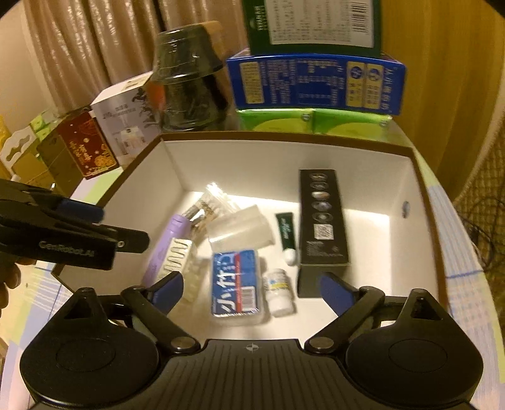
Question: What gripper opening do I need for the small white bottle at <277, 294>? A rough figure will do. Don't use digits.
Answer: twenty-six millimetres

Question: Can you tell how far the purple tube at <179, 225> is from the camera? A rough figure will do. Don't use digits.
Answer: two hundred eighty-five millimetres

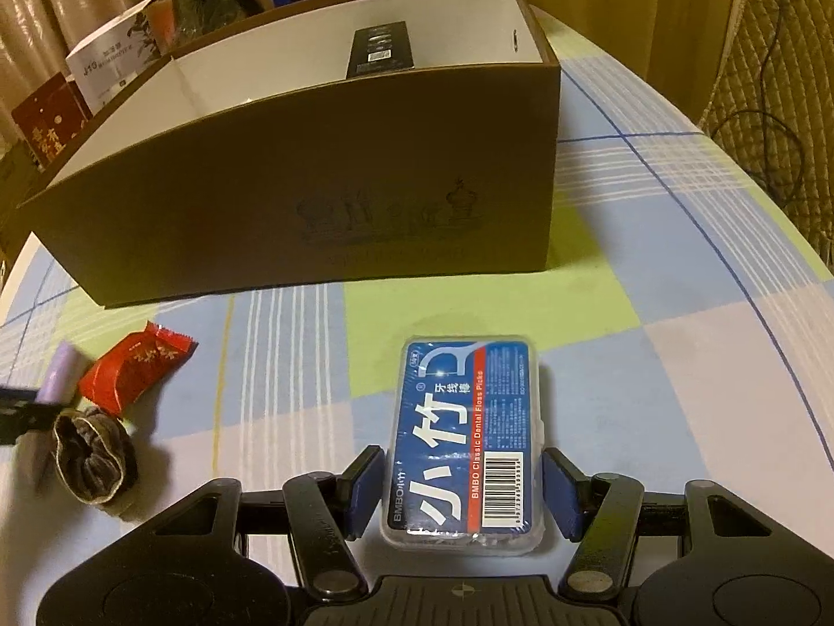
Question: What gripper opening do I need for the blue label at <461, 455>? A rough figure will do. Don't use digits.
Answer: forty-two millimetres

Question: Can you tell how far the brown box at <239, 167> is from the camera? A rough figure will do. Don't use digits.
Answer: one hundred sixty-four millimetres

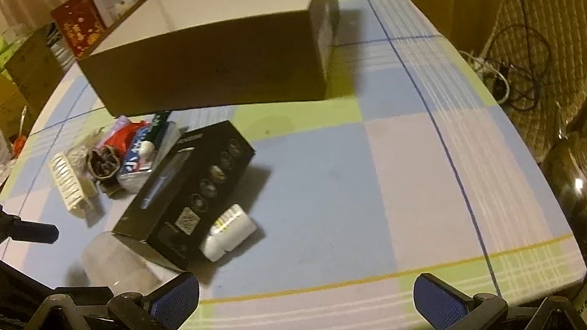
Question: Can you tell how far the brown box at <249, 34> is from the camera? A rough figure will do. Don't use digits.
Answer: three hundred six millimetres

